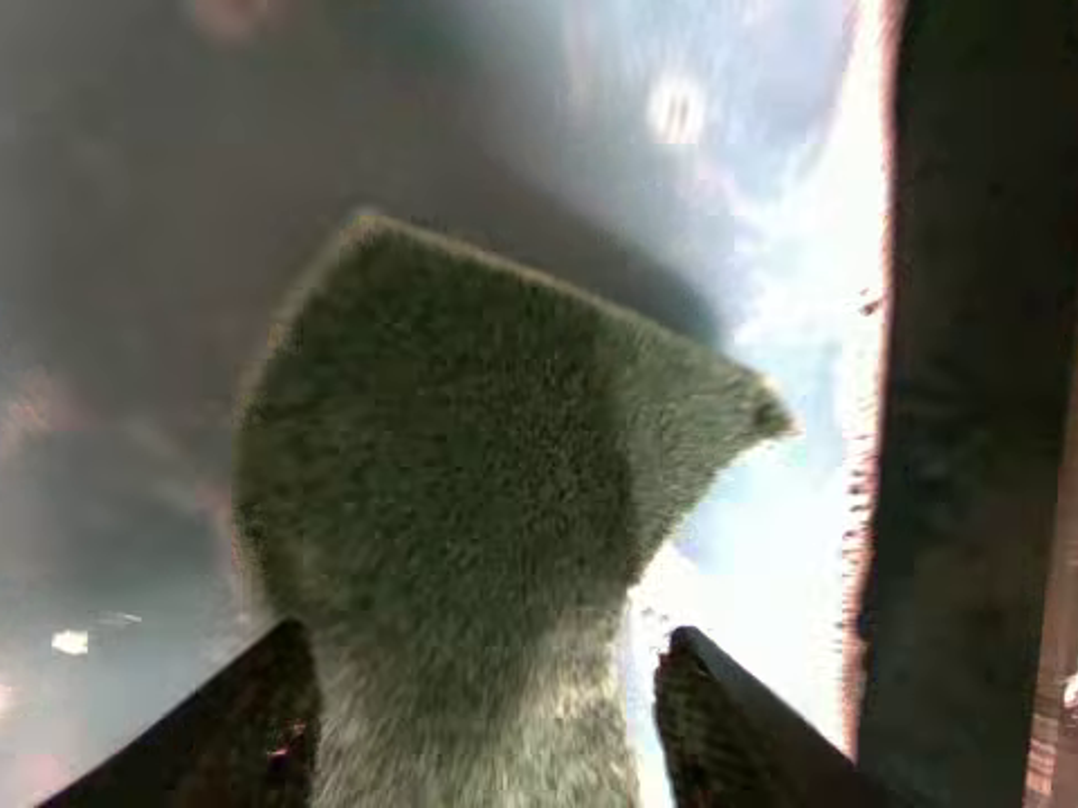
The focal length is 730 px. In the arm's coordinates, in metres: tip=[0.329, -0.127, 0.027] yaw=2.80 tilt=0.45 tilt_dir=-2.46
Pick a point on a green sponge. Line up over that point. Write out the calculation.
Green sponge: at (490, 429)
Going straight down, the gripper lands at: (442, 596)
Error right in the picture ≈ 0.007 m
Error up in the picture ≈ 0.028 m
Picture right, in the arm's axes = (cos(yaw), sin(yaw)) = (cos(2.80), sin(2.80)) = (-0.942, 0.335)
Picture up, in the arm's axes = (-sin(yaw), cos(yaw)) = (-0.335, -0.942)
Move = error right · picture right + error up · picture up = 0.007 · (-0.942, 0.335) + 0.028 · (-0.335, -0.942) = (-0.016, -0.024) m
Goal = tip + move = (0.329, -0.127) + (-0.016, -0.024) = (0.313, -0.151) m
Distance to move = √((-0.016)² + (-0.024)²) = 0.029 m
Lined up before moving (within 0.02 m)? 0.029 ≥ 0.02, so no
